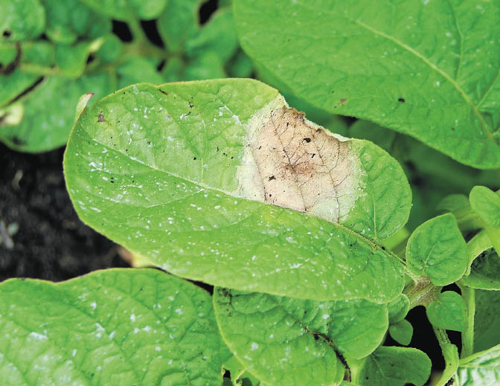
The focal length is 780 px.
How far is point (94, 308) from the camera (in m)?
0.162
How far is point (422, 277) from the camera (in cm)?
16.1
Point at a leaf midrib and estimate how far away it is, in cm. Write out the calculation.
Location: (231, 195)
Edges: (84, 130), (403, 262)
Span in pixels = √((403 − 84)² + (262 − 130)²) = 345 px
Real span ≈ 7.0 cm
Depth = focal length × real span / span in pixels = 780 × 7.0 / 345 = 15.8 cm
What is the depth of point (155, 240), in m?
0.145
